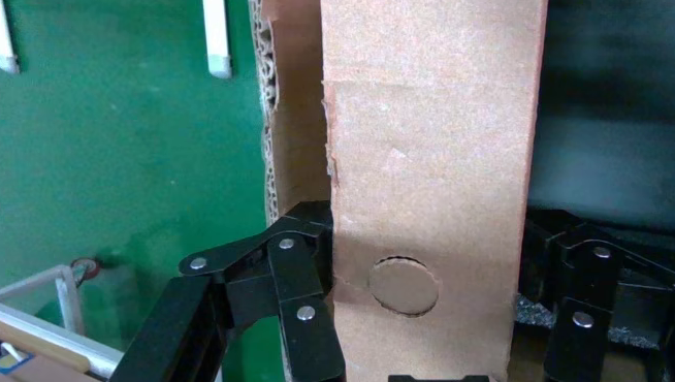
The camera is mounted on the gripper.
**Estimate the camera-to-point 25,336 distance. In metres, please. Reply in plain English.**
About 1.3 m from the camera.

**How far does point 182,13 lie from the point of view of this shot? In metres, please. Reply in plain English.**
Roughly 1.3 m from the viewpoint.

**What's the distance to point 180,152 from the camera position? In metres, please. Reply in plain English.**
It's 1.5 m away.

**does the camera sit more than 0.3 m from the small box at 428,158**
no

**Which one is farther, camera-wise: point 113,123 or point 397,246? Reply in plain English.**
Point 113,123 lies farther out.

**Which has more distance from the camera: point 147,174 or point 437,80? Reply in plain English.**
My answer is point 147,174.

